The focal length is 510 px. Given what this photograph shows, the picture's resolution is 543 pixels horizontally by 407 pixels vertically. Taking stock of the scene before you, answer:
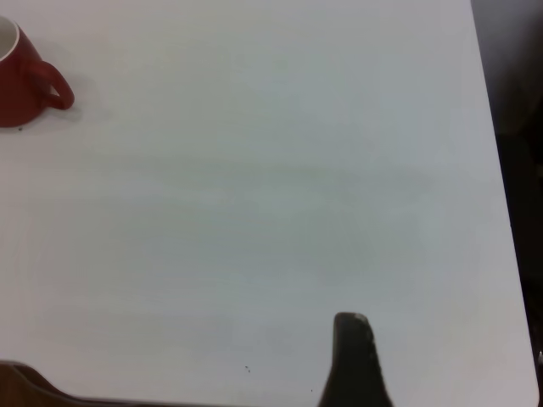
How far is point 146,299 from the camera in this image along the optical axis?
48.4 cm

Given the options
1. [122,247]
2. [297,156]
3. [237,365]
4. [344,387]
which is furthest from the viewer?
[297,156]

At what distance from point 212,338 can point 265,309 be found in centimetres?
5.5

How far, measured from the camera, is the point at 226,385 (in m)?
0.449

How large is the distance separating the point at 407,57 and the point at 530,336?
0.347m

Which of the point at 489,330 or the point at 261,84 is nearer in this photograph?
the point at 489,330

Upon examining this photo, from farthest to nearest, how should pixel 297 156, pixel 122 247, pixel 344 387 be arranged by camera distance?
pixel 297 156 → pixel 122 247 → pixel 344 387

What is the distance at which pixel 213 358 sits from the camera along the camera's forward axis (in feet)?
1.508

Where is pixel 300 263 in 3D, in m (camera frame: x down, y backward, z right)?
(0.054, -0.505, 0.033)

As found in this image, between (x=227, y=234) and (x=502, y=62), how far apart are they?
0.795 meters

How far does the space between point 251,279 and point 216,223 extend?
0.070m

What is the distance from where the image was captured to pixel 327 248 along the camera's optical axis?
0.513m

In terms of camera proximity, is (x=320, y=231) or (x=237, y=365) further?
(x=320, y=231)

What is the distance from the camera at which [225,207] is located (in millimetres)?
532

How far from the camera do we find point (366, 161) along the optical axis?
0.563 m

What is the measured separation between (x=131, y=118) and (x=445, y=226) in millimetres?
359

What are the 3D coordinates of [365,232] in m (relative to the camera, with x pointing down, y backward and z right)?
(0.025, -0.522, 0.100)

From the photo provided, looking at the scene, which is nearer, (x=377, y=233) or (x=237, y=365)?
(x=237, y=365)

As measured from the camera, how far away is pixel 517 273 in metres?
0.503

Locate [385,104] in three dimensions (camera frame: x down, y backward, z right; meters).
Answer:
(-0.120, -0.601, 0.138)

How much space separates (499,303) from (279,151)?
0.266m

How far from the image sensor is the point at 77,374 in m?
0.451

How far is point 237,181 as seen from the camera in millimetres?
547
